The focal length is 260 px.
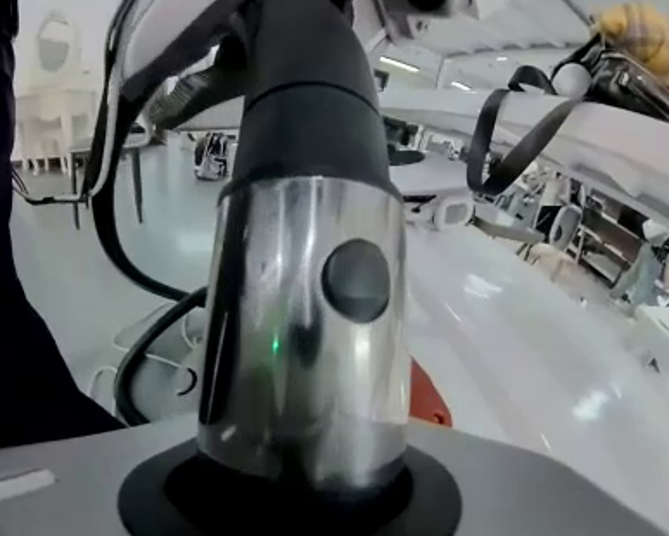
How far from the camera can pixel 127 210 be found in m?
1.288

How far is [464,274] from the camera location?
2.187 feet

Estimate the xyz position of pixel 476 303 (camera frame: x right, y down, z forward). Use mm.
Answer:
(314, 77, 549)

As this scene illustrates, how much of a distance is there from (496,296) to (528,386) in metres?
0.282

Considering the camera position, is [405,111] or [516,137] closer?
[516,137]

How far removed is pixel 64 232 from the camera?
931mm

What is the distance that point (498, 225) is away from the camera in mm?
1249

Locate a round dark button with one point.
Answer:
(355, 282)

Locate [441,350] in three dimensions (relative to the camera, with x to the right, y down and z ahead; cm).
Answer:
(19.9, 14.9, 46.0)

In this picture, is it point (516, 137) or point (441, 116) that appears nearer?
point (516, 137)

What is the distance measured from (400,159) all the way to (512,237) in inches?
34.28

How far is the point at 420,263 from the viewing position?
2.199ft

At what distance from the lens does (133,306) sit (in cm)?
71.2

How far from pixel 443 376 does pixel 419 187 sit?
63.0cm

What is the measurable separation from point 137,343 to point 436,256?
87.7cm

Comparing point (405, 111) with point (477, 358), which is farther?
point (405, 111)

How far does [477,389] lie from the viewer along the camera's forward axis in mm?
382

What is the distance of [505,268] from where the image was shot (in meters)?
0.767
